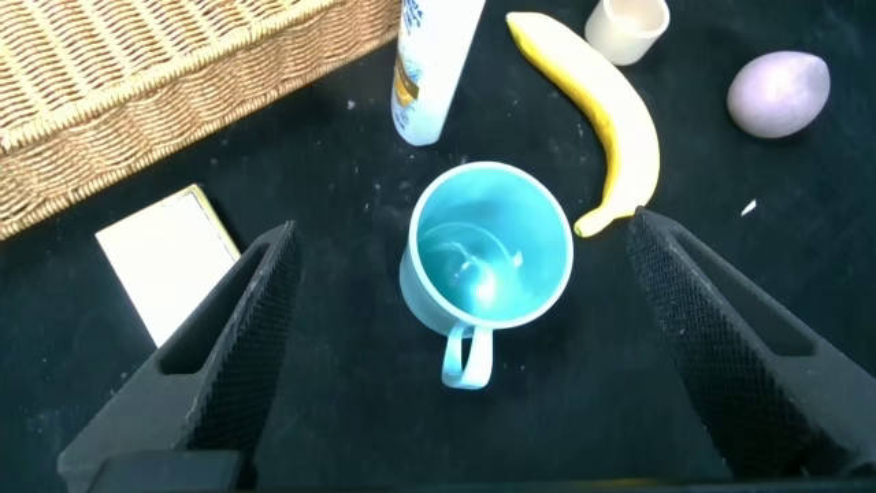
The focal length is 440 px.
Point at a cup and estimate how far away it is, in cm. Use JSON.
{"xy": [627, 22], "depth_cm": 35.2}
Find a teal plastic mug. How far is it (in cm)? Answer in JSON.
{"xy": [485, 273], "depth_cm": 28.5}
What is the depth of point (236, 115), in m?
0.299
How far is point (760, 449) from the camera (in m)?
0.075
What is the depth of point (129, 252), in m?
0.251
